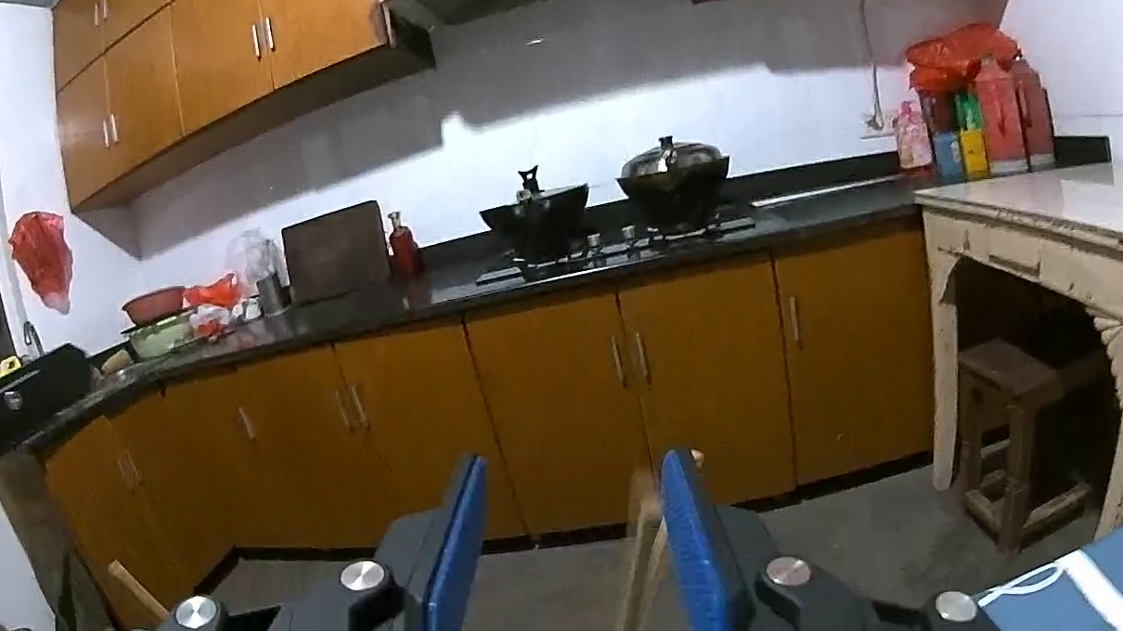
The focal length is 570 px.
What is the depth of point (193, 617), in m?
0.062
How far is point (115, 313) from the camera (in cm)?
194.0
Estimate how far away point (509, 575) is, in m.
1.489
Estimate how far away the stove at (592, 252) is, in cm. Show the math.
True span ~ 78.0 cm
Endpoints: (477, 278), (752, 218)
Apparent span = sqrt((752 - 477)**2 + (278 - 218)**2) = 281 px
Distance = focal length * true span / apparent span = 570 * 78.0 / 281 = 158.2 cm
